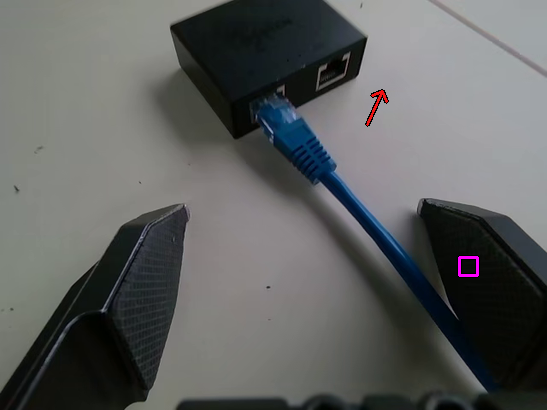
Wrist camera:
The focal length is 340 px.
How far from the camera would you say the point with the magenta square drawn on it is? 7.6 centimetres
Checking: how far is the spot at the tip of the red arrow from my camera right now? 13.3 centimetres
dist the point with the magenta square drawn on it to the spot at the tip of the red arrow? 8.2 centimetres
